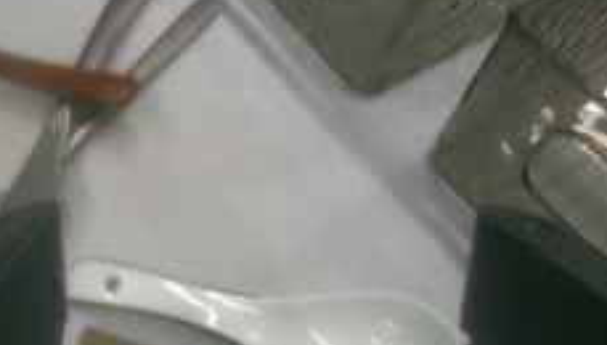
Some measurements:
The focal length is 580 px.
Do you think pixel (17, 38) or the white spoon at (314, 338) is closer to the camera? The white spoon at (314, 338).
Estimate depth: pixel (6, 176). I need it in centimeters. Roughly 21.4 centimeters.
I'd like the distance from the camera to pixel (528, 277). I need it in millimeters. Roughly 85 millimeters.
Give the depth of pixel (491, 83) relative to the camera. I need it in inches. Roughly 8.1 inches.
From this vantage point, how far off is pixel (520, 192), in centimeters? Roughly 21.7 centimeters.
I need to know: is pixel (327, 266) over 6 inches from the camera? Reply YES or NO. YES.
